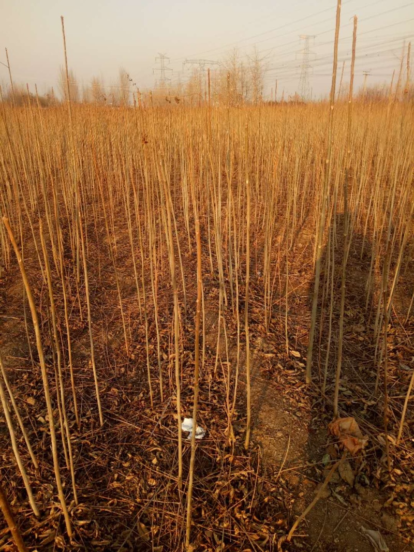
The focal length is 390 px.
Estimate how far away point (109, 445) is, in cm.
204.0
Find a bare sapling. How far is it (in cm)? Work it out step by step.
Position in the image: (344, 228)
Edge pixels: (336, 415), (355, 15)
Apparent size = √((355 − 336)² + (415 − 15)²) = 400 px
True size ≈ 205.0 cm
Distance from the camera = focal length × true size ÷ apparent size = 390 × 205.0 ÷ 400 = 199.9 cm
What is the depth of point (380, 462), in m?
1.93
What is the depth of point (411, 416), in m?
2.18
